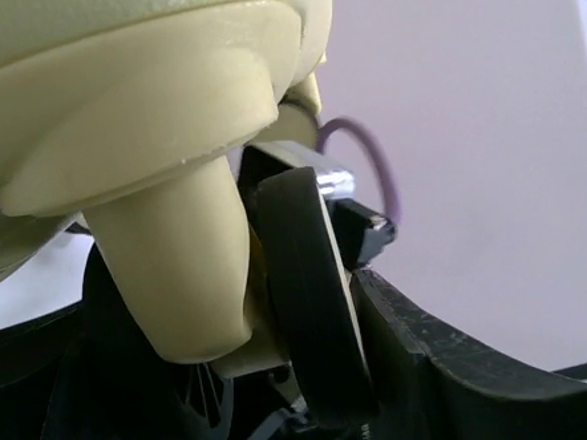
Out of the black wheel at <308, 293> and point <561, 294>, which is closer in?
The black wheel at <308, 293>
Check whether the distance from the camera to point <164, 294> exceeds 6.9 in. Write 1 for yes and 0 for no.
0
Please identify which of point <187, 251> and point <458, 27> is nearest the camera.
Point <187, 251>
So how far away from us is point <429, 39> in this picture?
27.8 in
